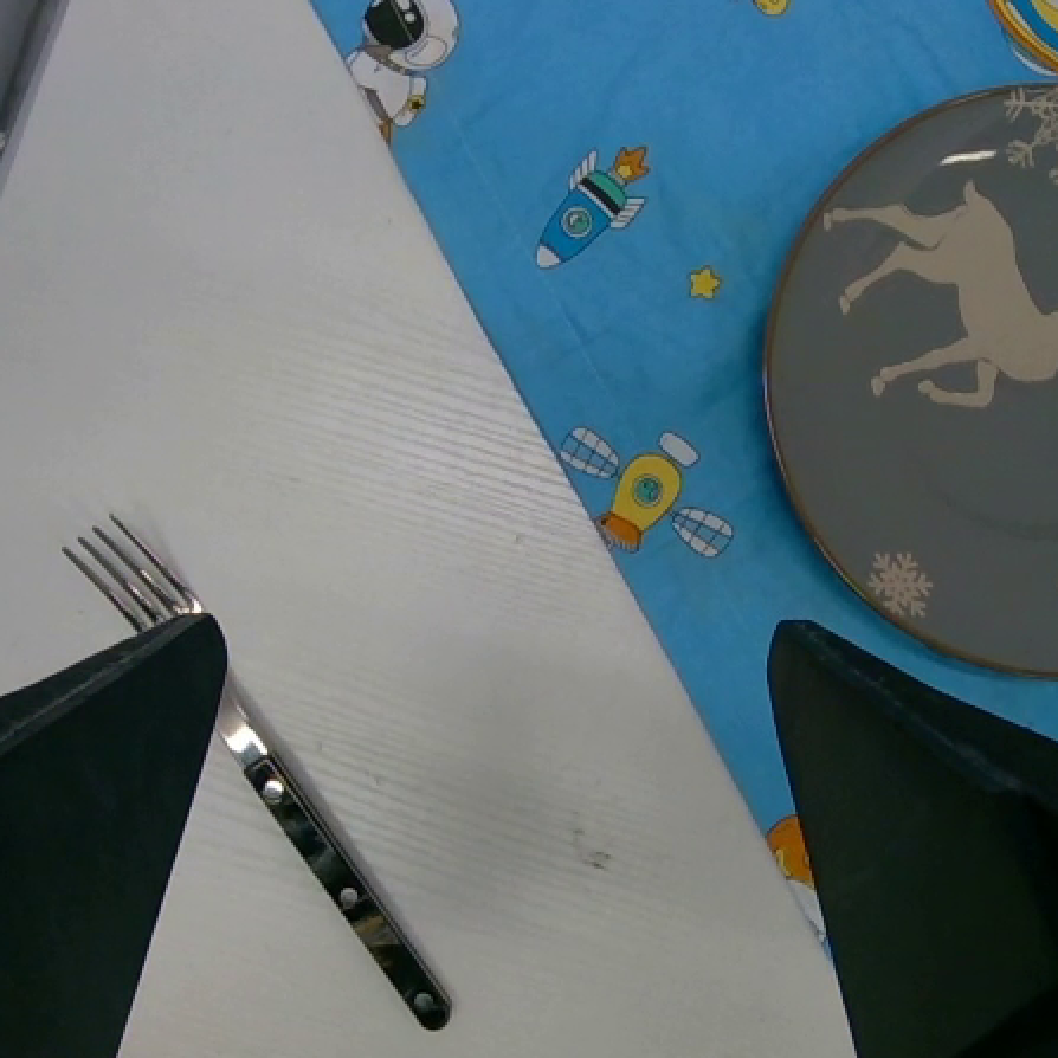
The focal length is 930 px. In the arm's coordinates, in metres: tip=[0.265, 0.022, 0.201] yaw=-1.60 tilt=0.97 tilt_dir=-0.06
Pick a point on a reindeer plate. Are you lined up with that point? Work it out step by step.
Reindeer plate: pixel (1030, 349)
Spot straight below the gripper: (491, 621)
Offset right in the image ≈ 0.198 m
Offset up in the image ≈ 0.101 m
Image right, in the arm's axes = (cos(yaw), sin(yaw)) = (cos(-1.60), sin(-1.60)) = (-0.029, -1.000)
Image up, in the arm's axes = (-sin(yaw), cos(yaw)) = (1.000, -0.029)
Move = offset right * image right + offset up * image up = 0.198 * (-0.029, -1.000) + 0.101 * (1.000, -0.029) = (0.095, -0.201) m
Goal = tip + move = (0.265, 0.022) + (0.095, -0.201) = (0.360, -0.179) m
Distance to move = sqrt(0.095^2 + (-0.201)^2) = 0.222 m
Lined up (within 0.02 m)? 0.222 >= 0.02, so no
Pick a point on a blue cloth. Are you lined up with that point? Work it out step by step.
Blue cloth: pixel (637, 53)
Spot straight below the gripper: (491, 621)
Offset right in the image ≈ 0.053 m
Offset up in the image ≈ 0.213 m
Image right, in the arm's axes = (cos(yaw), sin(yaw)) = (cos(-1.60), sin(-1.60)) = (-0.029, -1.000)
Image up, in the arm's axes = (-sin(yaw), cos(yaw)) = (1.000, -0.029)
Move = offset right * image right + offset up * image up = 0.053 * (-0.029, -1.000) + 0.213 * (1.000, -0.029) = (0.211, -0.059) m
Goal = tip + move = (0.265, 0.022) + (0.211, -0.059) = (0.476, -0.037) m
Distance to move = sqrt(0.211^2 + (-0.059)^2) = 0.219 m
Lined up (within 0.02 m)? 0.219 >= 0.02, so no
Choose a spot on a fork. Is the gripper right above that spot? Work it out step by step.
Fork: pixel (147, 588)
Spot straight below the gripper: (491, 621)
Offset right in the image ≈ -0.125 m
Offset up in the image ≈ 0.012 m
Image right, in the arm's axes = (cos(yaw), sin(yaw)) = (cos(-1.60), sin(-1.60)) = (-0.029, -1.000)
Image up, in the arm's axes = (-sin(yaw), cos(yaw)) = (1.000, -0.029)
Move = offset right * image right + offset up * image up = -0.125 * (-0.029, -1.000) + 0.012 * (1.000, -0.029) = (0.016, 0.125) m
Goal = tip + move = (0.265, 0.022) + (0.016, 0.125) = (0.281, 0.147) m
Distance to move = sqrt(0.016^2 + 0.125^2) = 0.126 m
Lined up (within 0.02 m)? 0.126 >= 0.02, so no
